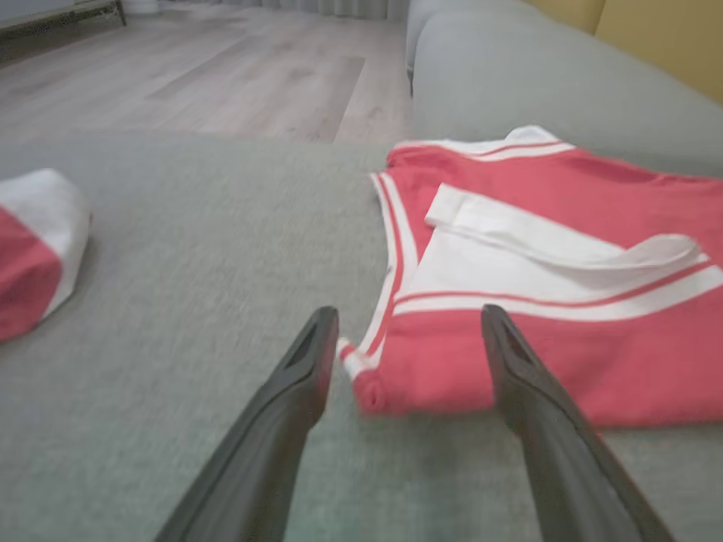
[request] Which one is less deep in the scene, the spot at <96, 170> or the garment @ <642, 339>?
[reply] The garment @ <642, 339> is closer.
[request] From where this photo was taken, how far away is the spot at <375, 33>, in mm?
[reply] 2569 mm or so.
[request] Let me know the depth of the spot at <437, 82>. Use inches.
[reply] It's about 28.1 in away.
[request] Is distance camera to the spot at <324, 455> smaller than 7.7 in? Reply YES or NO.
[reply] YES
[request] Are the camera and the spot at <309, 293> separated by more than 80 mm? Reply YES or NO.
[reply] YES
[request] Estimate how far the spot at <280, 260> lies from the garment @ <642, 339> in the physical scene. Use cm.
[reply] The distance is about 16.9 cm.
